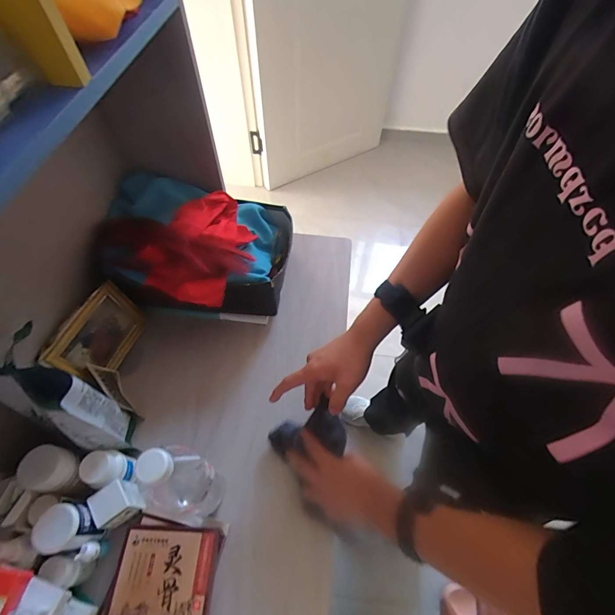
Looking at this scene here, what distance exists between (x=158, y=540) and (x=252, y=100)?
5.679 ft

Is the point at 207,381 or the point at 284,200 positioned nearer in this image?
the point at 207,381

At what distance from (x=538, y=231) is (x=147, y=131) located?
0.584m

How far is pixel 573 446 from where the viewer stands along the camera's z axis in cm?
21.7

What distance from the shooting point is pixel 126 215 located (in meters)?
0.606

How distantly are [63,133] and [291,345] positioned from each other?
0.455 meters

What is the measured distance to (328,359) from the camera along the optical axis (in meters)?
0.448

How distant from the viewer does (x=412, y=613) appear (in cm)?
96.4

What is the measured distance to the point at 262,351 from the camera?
64.5 cm

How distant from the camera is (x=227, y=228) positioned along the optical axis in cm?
61.3

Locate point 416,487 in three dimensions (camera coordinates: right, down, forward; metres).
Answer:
(0.183, 0.304, 0.580)

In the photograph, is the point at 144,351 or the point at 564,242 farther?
the point at 144,351

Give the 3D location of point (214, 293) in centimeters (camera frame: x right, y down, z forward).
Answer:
(-15.1, -2.3, 56.0)

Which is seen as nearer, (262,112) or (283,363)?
(283,363)

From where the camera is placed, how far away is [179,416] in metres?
0.573

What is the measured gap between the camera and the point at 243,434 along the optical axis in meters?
0.564

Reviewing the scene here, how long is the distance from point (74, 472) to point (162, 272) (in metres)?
0.300

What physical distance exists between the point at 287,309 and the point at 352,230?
5.942ft

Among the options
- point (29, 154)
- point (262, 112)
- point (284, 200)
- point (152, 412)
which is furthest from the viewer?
point (284, 200)

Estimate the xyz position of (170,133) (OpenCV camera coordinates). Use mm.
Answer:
(-244, -309, 611)

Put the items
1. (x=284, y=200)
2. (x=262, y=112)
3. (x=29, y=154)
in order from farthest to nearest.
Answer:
(x=284, y=200) → (x=262, y=112) → (x=29, y=154)

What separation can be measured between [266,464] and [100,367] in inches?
12.32

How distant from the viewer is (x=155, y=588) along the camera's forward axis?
428 mm
